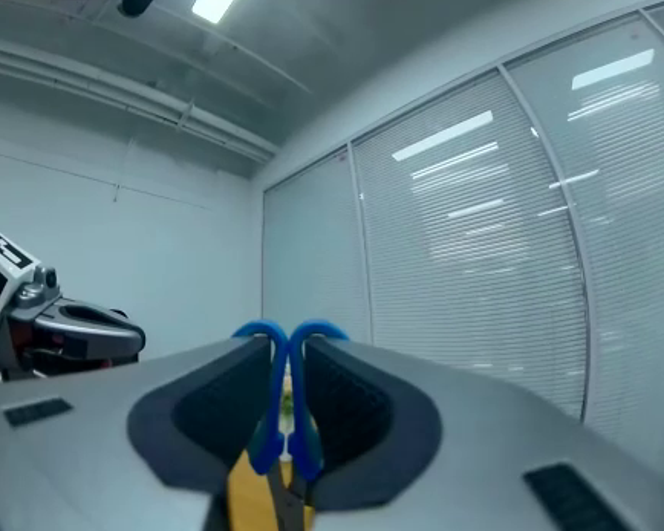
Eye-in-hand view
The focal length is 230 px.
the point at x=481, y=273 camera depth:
103.7 cm
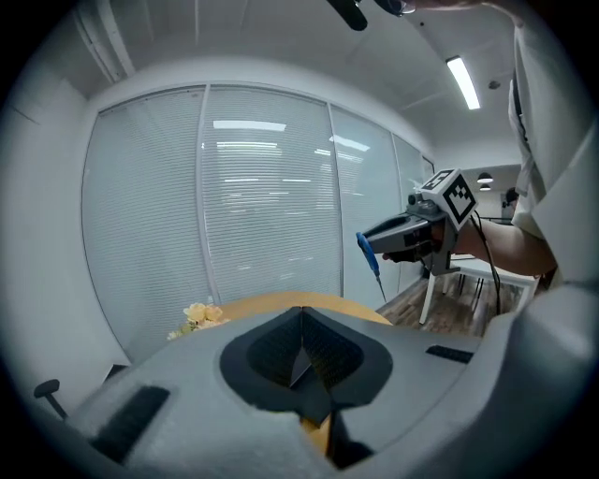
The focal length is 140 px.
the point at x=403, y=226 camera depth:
17.9 cm
